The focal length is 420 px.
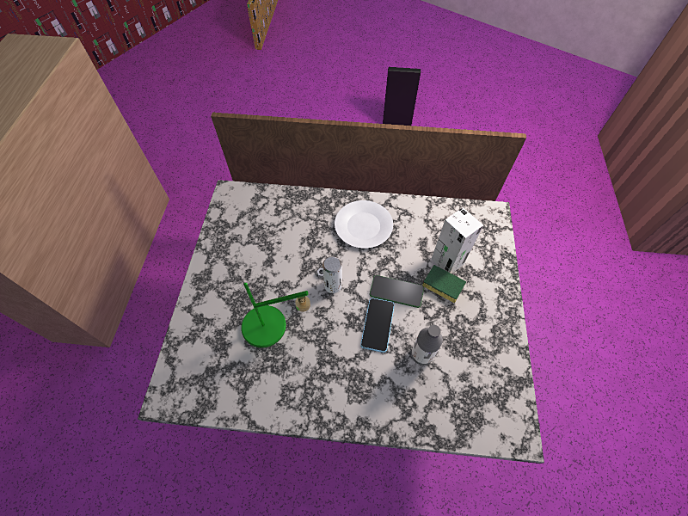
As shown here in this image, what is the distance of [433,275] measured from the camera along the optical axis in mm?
1251

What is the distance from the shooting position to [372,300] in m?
1.232

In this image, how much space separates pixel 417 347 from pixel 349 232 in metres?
0.461

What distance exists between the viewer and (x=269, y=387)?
110.9 cm

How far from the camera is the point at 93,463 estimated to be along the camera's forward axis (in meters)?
1.568

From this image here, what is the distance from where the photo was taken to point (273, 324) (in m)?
1.186

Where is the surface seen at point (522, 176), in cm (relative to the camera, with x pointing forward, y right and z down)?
(230.7, 99.0, -45.1)

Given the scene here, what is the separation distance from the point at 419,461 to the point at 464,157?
3.721 feet

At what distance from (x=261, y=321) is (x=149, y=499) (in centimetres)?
92.1

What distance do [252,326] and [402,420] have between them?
1.578 ft

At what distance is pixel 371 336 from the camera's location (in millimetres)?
1174

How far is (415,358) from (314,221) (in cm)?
55.8

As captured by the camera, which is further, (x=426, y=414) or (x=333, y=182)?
(x=333, y=182)

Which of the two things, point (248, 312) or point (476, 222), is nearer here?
point (476, 222)

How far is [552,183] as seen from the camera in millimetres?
2282

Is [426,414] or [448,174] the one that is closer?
[426,414]

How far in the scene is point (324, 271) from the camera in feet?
3.778

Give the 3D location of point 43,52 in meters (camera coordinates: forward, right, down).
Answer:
(1.408, -1.018, -0.695)

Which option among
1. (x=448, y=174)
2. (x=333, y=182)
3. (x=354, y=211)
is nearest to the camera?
(x=354, y=211)

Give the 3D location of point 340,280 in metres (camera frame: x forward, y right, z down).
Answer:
(1.203, -0.011, 0.066)

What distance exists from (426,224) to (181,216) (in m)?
1.374

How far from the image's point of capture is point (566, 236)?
6.900 feet

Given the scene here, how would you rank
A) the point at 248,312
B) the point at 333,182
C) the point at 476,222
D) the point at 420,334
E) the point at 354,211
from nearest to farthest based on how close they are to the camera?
the point at 420,334
the point at 476,222
the point at 248,312
the point at 354,211
the point at 333,182
